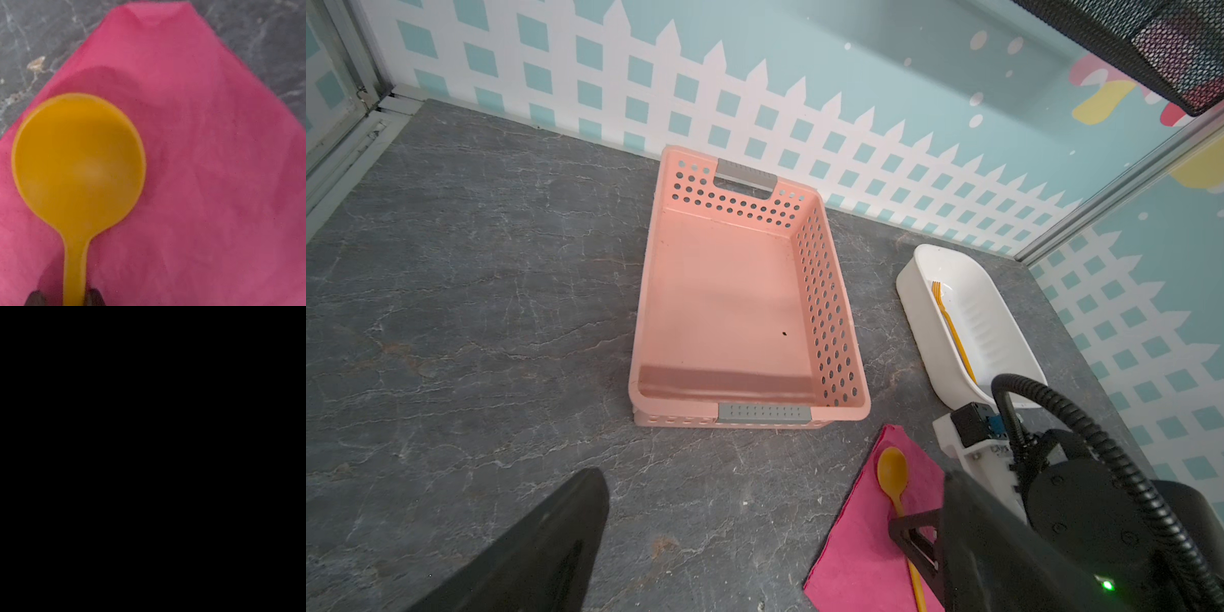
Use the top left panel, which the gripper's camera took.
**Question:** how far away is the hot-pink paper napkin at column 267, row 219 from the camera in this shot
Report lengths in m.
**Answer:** Approximately 0.098 m.

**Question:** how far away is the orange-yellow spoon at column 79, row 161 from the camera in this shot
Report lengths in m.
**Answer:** Approximately 0.078 m.

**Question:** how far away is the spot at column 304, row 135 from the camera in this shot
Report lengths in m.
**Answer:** Approximately 0.098 m.

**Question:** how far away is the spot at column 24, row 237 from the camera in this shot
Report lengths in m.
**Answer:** Approximately 0.086 m.

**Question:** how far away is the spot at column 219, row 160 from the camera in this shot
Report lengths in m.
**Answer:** Approximately 0.095 m.

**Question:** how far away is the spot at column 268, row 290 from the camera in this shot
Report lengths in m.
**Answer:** Approximately 0.100 m.

